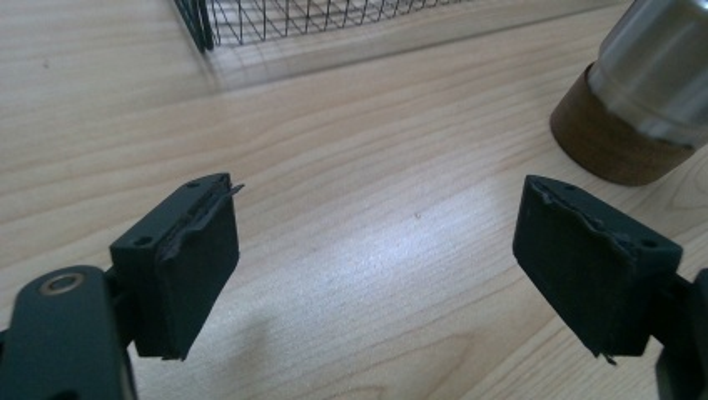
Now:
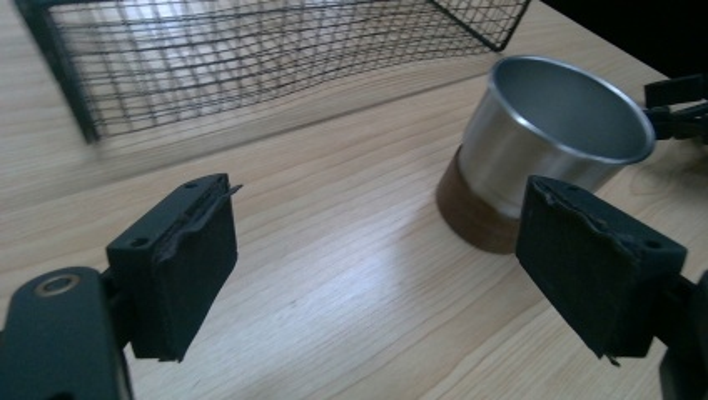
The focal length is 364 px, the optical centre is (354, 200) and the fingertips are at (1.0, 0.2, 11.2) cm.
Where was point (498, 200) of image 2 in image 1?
[644, 116]
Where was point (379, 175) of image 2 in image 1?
[489, 102]
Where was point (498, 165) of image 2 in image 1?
[656, 71]
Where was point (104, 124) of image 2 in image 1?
[217, 37]
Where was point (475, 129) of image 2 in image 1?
[628, 33]
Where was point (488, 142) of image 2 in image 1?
[649, 43]
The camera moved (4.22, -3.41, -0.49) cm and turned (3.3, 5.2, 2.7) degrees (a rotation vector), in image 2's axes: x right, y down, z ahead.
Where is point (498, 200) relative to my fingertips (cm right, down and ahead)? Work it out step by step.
In image 1: (644, 116)
Lens distortion: small
Without the rotation = (644, 116) rotated by (-3.3, -5.2, -2.7) degrees = (587, 131)
Parallax in x = 587 - 498 = 89 px
Pixels from centre = 587 - 354 = 233 px
Depth = (focal length · move right - pixels from centre · move ahead) / parallax = (364 · 4.22 - 233 · (-0.49)) / 89 = (1536.08 - (-114.17)) / 89 = 1650.25 / 89 = 18.5 cm
Right of the camera = (x - centre x) · depth / focal length = (498 - 354) · 18.5 / 364 = 7.3 cm
Down from the camera = (y - centre y) · depth / focal length = (200 - 200) · 18.5 / 364 = 0.0 cm
From the fingertips = (right, down, depth) - fingertips = (7.3, 0.0, 18.5) - (1.0, 0.2, 11.2) = (6.3, -0.2, 7.3) cm
Would closing now pinch that exact spot? no
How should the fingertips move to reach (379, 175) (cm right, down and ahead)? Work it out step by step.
In image 1: (489, 102)
Lens distortion: small
Without the rotation = (489, 102) rotated by (-3.3, -5.2, -2.7) degrees = (447, 121)
Parallax in x = 447 - 379 = 68 px
Pixels from centre = 447 - 354 = 93 px
Depth = (focal length · move right - pixels from centre · move ahead) / parallax = (364 · 4.22 - 93 · (-0.49)) / 68 = (1536.08 - (-45.57)) / 68 = 1581.65 / 68 = 23.3 cm
Right of the camera = (x - centre x) · depth / focal length = (379 - 354) · 23.3 / 364 = 1.6 cm
Down from the camera = (y - centre y) · depth / focal length = (175 - 200) · 23.3 / 364 = -1.6 cm
From the fingertips = (right, down, depth) - fingertips = (1.6, -1.6, 23.3) - (1.0, 0.2, 11.2) = (0.6, -1.8, 12.1) cm
Would closing now pinch that exact spot? no
